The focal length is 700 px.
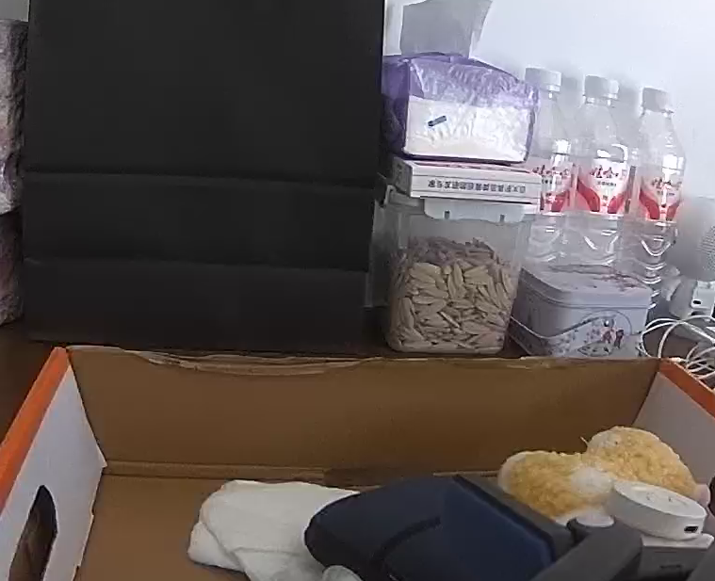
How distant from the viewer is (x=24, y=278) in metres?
0.475

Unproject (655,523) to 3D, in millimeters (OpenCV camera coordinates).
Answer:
(108, 79, 223)

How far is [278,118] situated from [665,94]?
1.226 feet

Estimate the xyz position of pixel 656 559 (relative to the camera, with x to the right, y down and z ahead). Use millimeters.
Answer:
(45, 38, 90)

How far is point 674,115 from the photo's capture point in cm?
64.2

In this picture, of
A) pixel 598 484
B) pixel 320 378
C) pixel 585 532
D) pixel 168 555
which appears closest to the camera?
pixel 585 532

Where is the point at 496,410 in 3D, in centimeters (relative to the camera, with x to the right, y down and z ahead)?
(7.4, 6.1, 36.1)

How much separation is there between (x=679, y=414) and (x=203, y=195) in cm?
33.9

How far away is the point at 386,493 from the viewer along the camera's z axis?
277mm

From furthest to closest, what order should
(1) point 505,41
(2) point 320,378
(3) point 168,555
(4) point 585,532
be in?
(1) point 505,41 > (2) point 320,378 > (3) point 168,555 > (4) point 585,532

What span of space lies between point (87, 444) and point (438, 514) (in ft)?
0.565

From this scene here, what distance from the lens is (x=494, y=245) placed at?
1.723ft

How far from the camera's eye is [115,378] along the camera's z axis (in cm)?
31.9

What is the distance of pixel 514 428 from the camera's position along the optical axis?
367mm

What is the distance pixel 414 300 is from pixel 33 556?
353mm

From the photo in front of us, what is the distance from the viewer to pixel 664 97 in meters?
0.598

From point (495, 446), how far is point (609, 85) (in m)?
0.383

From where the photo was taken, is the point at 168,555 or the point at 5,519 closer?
the point at 5,519

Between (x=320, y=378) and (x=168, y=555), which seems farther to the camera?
(x=320, y=378)

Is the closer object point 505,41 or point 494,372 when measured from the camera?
point 494,372

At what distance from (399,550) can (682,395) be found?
0.211 meters

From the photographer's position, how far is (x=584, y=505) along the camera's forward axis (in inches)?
9.82

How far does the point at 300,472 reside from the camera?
35.1 centimetres
